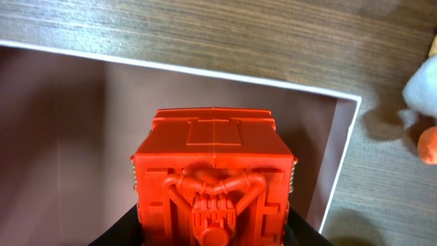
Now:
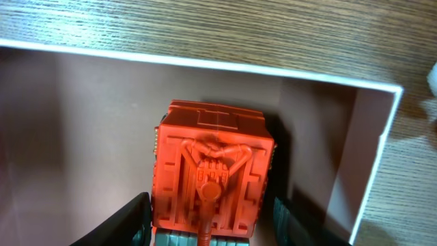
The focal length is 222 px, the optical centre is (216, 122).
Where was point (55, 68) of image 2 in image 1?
[104, 73]
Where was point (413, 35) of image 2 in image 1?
[391, 58]
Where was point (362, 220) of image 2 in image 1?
[348, 209]
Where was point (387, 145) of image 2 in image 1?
[371, 146]
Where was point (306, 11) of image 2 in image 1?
[307, 36]
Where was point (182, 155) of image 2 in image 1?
moved
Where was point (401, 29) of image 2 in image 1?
[381, 53]
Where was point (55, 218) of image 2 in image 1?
[91, 198]
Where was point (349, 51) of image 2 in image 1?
[341, 68]
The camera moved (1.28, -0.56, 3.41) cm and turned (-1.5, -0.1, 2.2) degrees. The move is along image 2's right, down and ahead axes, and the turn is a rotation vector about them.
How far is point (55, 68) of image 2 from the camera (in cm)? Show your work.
Same point in image 1: (104, 73)
Lens distortion: small
With the camera's turn undone = (104, 73) rotated by (1.5, 0.1, -2.2) degrees = (102, 71)
Parallax in x = 102 − 55 = 47 px
Pixels from centre = 102 − 216 = -114 px
Depth = (focal length × move right − pixels from centre × move ahead) ÷ parallax = (222 × 1.28 − (-114) × 3.41) ÷ 47 = (284.16 − (-388.74)) ÷ 47 = 672.9 ÷ 47 = 14.3 cm
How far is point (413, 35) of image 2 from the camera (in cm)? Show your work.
Same point in image 1: (391, 58)
Lens distortion: small
With the camera's turn undone = (391, 58) rotated by (1.5, 0.1, -2.2) degrees = (390, 45)
Parallax in x = 390 − 413 = -23 px
Pixels from centre = 390 − 216 = 174 px
Depth = (focal length × move right − pixels from centre × move ahead) ÷ parallax = (222 × 1.28 − 174 × 3.41) ÷ (-23) = (284.16 − 593.34) ÷ (-23) = -309.18 ÷ (-23) = 13.4 cm
